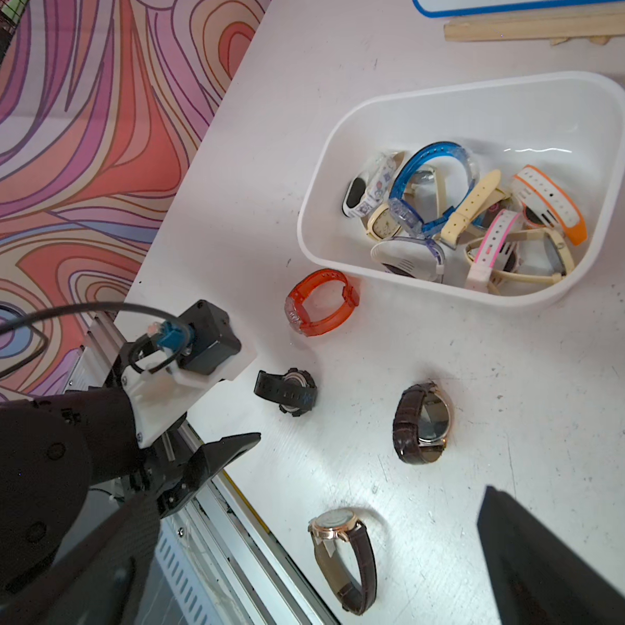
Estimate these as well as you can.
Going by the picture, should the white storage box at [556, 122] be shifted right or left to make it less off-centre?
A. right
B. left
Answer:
B. left
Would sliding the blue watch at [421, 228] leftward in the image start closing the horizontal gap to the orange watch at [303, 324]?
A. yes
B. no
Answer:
A. yes
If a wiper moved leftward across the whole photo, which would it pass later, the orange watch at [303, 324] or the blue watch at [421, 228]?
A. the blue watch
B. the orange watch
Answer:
B. the orange watch
